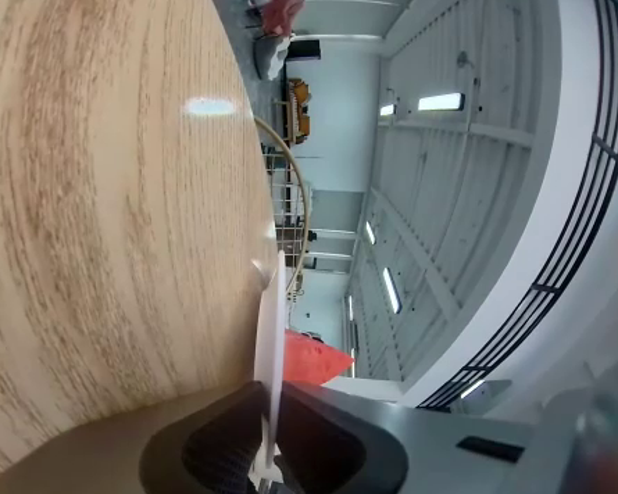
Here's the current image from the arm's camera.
- Which is nearest the camera out of the point at (364, 243) and the point at (436, 394)?
a: the point at (364, 243) b: the point at (436, 394)
- b
- Of the point at (446, 286) and the point at (232, 183), which is a longer way from the camera?
a: the point at (446, 286) b: the point at (232, 183)
- a
- Need to know the nearer one: the point at (407, 362) or the point at (340, 172).
a: the point at (407, 362) b: the point at (340, 172)
- a
- What is the distance between the camera and the point at (313, 90)?
a: 8.4 feet b: 16.6 feet c: 32.6 feet d: 4.3 feet
- b
- If I drew a straight line from the point at (364, 243) to the point at (407, 362), how long would it be?
a: 9.8 feet b: 5.4 feet
- a
